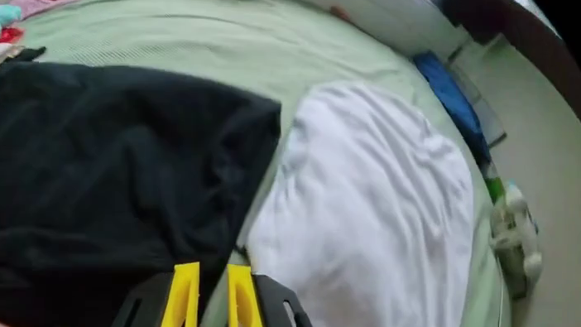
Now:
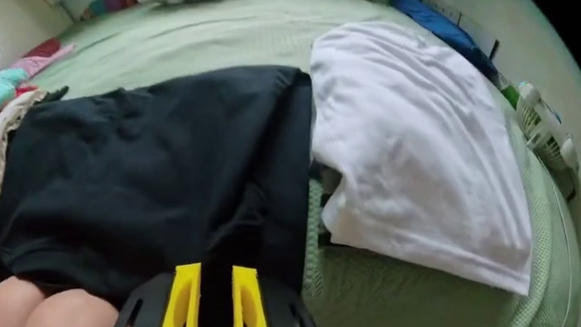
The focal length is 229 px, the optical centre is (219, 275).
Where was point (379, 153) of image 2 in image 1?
[310, 278]
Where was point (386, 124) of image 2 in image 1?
[334, 243]
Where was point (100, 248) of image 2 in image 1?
[19, 270]
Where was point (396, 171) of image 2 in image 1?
[322, 297]
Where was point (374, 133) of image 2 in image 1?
[314, 254]
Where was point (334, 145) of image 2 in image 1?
[267, 252]
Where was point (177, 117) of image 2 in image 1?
[131, 134]
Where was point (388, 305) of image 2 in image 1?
out of view
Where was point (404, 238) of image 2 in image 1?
out of view
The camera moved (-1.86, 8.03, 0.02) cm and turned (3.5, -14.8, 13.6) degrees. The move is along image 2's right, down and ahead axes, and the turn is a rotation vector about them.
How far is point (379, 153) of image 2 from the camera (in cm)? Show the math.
Same point in image 1: (310, 278)
Lens distortion: too large to triangulate
Depth ≈ 13.1 cm
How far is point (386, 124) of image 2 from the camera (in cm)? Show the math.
Same point in image 1: (334, 243)
Lens distortion: too large to triangulate
Depth ≈ 12.7 cm
